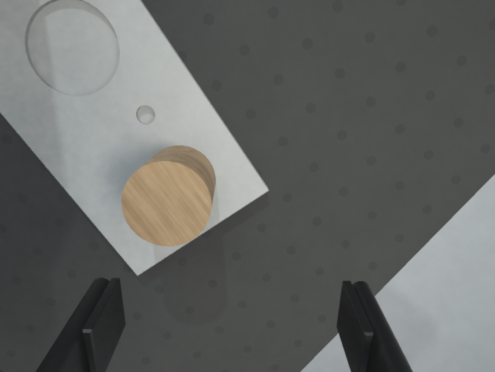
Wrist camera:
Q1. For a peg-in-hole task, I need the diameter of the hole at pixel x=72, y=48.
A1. 0.05 m.

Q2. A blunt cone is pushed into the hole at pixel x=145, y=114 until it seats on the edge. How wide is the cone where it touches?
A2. 0.01 m.

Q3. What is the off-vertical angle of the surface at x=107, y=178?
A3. 90°.

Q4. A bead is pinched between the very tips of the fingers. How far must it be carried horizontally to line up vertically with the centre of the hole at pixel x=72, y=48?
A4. 0.11 m.

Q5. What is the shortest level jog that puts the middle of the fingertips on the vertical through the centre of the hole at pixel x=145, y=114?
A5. 0.06 m.

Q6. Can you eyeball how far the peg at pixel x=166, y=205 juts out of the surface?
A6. 0.05 m.

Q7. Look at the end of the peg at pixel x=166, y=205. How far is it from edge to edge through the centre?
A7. 0.04 m.

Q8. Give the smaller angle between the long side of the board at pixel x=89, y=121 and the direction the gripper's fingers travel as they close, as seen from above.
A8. 55°.

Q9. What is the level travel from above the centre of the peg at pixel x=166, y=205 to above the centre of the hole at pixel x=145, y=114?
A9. 0.04 m.

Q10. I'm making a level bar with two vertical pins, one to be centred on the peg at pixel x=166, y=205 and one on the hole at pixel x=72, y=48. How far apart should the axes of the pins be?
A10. 0.09 m.

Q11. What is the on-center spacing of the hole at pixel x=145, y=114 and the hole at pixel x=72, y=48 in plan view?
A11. 0.05 m.

